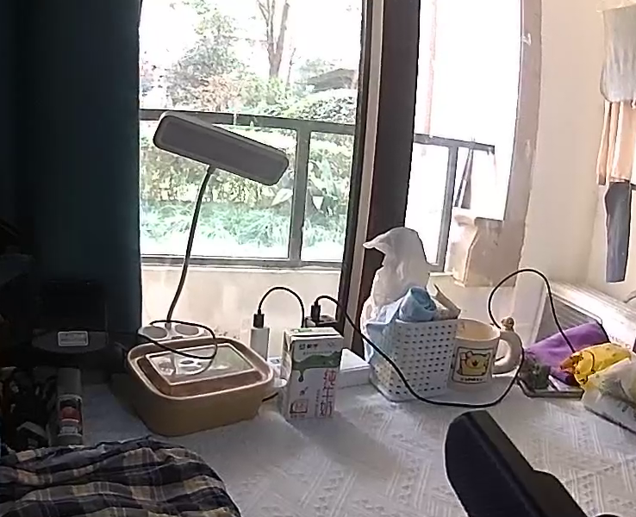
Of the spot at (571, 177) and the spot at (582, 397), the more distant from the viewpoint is the spot at (571, 177).
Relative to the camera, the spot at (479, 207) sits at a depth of 259cm.
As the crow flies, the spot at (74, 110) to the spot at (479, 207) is 235cm.
